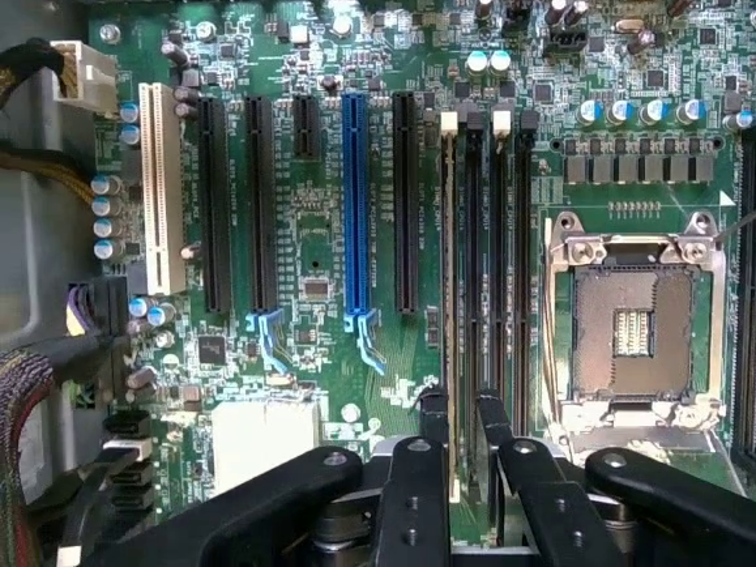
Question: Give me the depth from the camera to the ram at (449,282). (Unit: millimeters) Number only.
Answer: 218

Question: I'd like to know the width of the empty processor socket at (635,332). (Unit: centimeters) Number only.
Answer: 4.8

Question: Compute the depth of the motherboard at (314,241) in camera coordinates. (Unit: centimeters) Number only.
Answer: 22.1

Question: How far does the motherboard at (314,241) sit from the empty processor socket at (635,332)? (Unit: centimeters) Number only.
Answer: 14.2

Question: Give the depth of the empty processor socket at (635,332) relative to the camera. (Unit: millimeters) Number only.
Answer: 217

